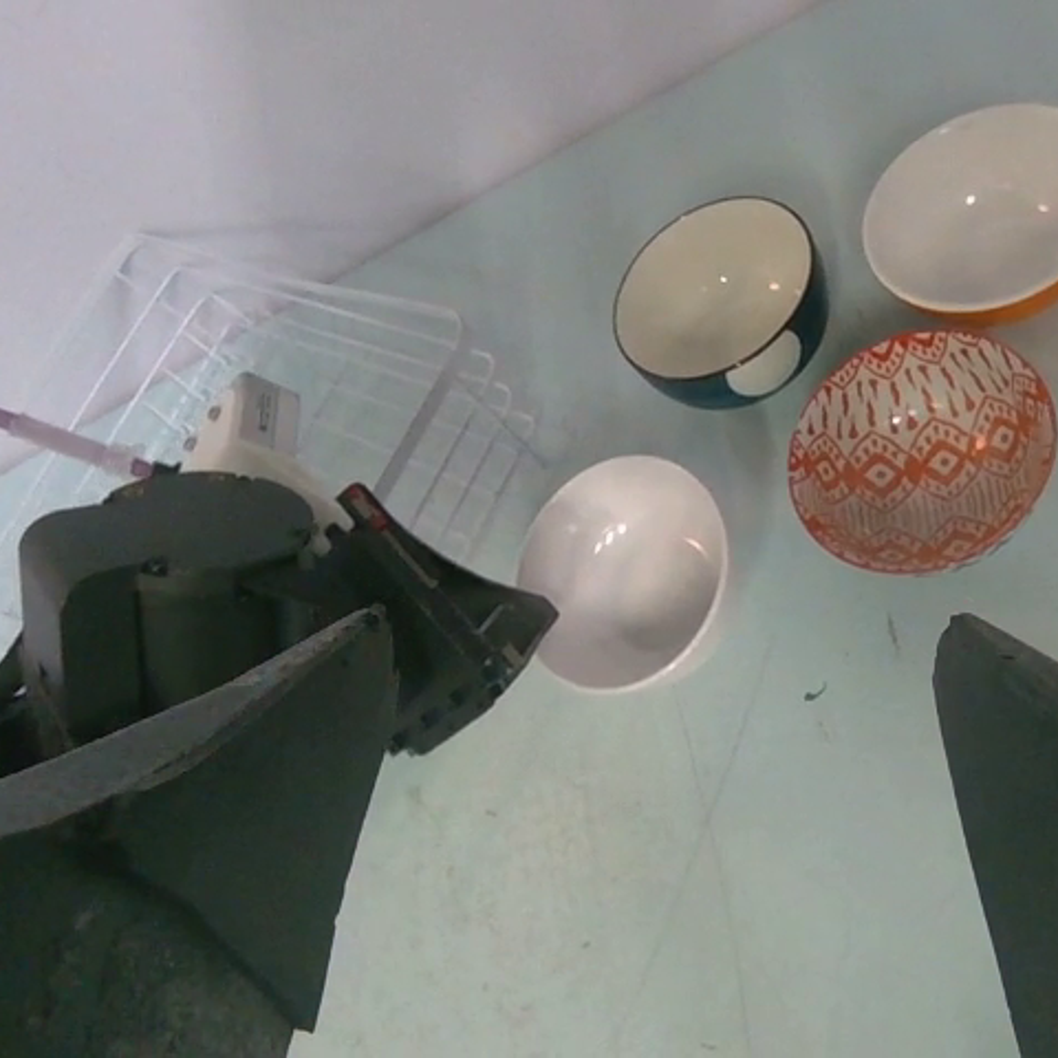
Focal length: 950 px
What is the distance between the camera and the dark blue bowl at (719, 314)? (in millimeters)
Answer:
I'd say 538 millimeters.
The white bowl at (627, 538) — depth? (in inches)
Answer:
It's roughly 18.5 inches from the lens.
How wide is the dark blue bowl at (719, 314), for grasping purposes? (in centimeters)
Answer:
Around 11.2 centimeters across.
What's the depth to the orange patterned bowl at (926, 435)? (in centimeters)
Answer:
45.5 centimeters.
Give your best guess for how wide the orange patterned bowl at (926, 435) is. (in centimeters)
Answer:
Approximately 11.5 centimeters.
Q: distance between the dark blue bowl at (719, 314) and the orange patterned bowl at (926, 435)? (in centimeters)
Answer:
14.8 centimeters
